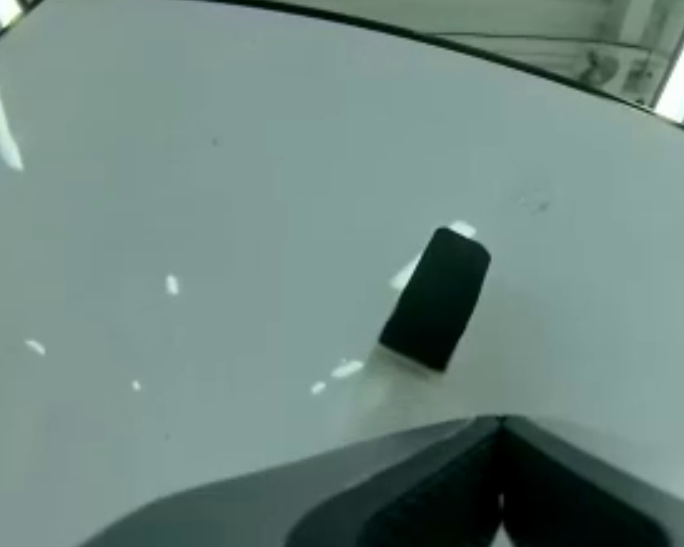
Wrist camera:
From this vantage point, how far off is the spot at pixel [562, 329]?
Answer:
It's about 0.271 m away.
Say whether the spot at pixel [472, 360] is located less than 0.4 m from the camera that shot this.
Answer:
Yes.
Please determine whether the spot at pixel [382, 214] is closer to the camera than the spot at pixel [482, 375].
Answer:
No.
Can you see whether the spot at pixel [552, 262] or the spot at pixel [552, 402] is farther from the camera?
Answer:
The spot at pixel [552, 262] is more distant.
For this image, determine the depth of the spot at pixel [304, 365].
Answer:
Estimated at 0.262 m.
